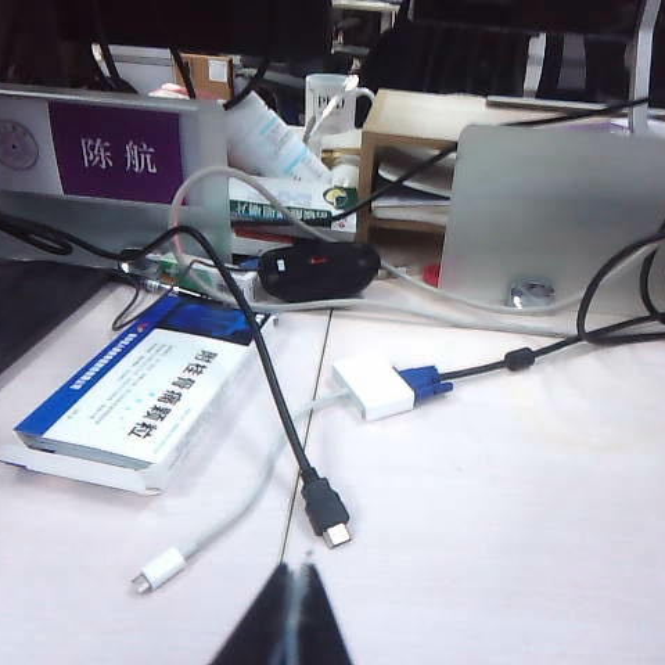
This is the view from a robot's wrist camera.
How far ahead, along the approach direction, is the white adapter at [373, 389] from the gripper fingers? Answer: Around 0.300 m to go.
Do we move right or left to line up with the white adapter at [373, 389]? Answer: Right, that's it.
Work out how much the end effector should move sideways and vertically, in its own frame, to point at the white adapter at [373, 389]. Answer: It's 0.018 m to the right and 0.167 m down in the gripper's frame.
